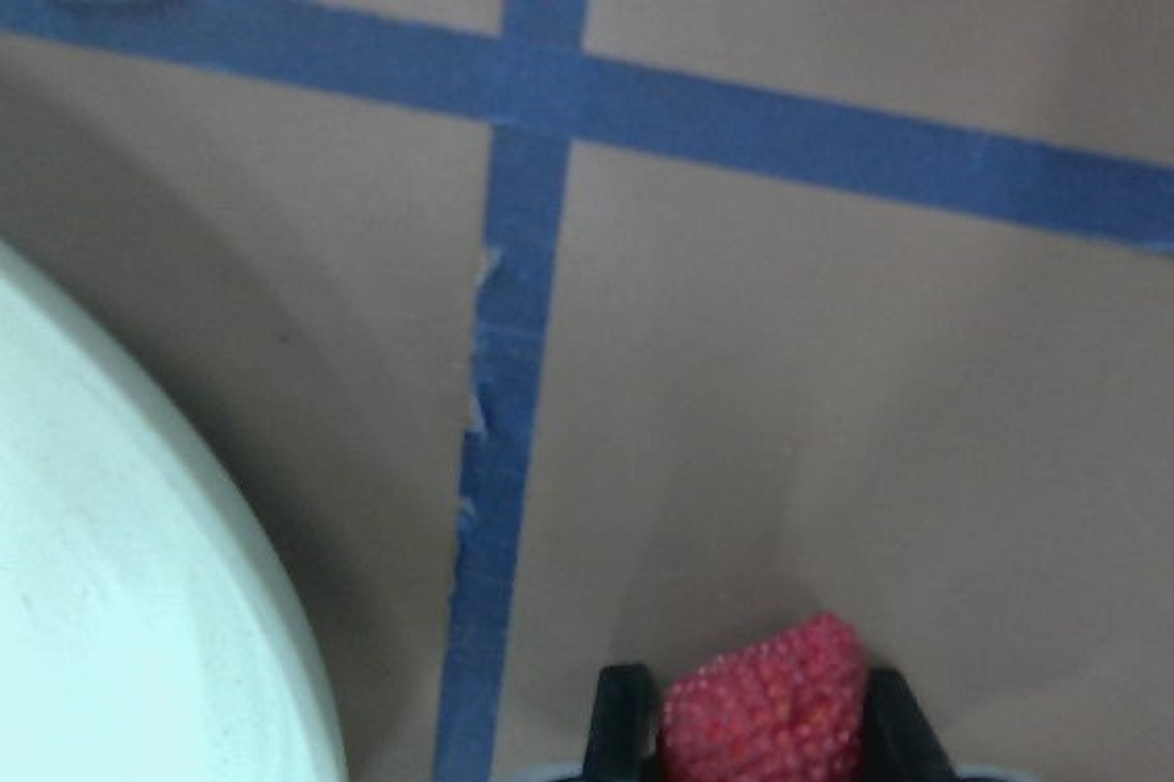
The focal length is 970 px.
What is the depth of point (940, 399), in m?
0.13
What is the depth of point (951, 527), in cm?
13.7
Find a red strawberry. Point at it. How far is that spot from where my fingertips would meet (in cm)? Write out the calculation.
Where the fingertips would meet: pixel (750, 730), depth ~ 15.9 cm
Red strawberry: pixel (758, 756), depth ~ 13.2 cm
Forward = object depth - fingertip depth = 13.2 - 15.9 = -2.7 cm
Right of the fingertips ~ -0.1 cm
Down from the fingertips ~ -0.3 cm
Total distance = sqrt(forward**2 + right**2 + down**2) = sqrt((-2.7)**2 + (-0.1)**2 + (-0.3)**2) = 2.7 cm
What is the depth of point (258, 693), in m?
0.14
